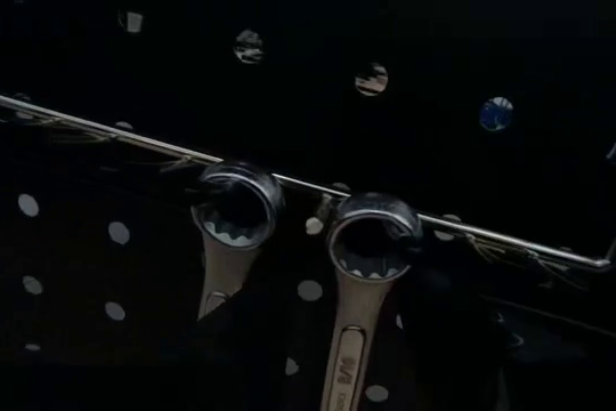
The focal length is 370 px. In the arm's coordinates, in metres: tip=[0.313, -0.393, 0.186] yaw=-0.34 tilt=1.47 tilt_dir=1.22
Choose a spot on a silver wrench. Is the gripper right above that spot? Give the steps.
Silver wrench: pixel (372, 212)
Where the gripper would land: (343, 269)
Gap right in the image ≈ -0.001 m
Gap up in the image ≈ -0.016 m (measured parallel to the ground, though from here the point appears above the landing spot)
Image right, in the arm's axes = (cos(yaw), sin(yaw)) = (cos(-0.34), sin(-0.34)) = (0.943, -0.333)
Image up, in the arm's axes = (-sin(yaw), cos(yaw)) = (0.333, 0.943)
Move = gap right × image right + gap up × image up = -0.001 × (0.943, -0.333) + (-0.016) × (0.333, 0.943) = (-0.006, -0.015) m
Target = tip + move = (0.313, -0.393) + (-0.006, -0.015) = (0.307, -0.408) m
Distance to move = √((-0.006)² + (-0.015)²) = 0.016 m
Lined up (within 0.02 m)? 0.016 < 0.02, so yes
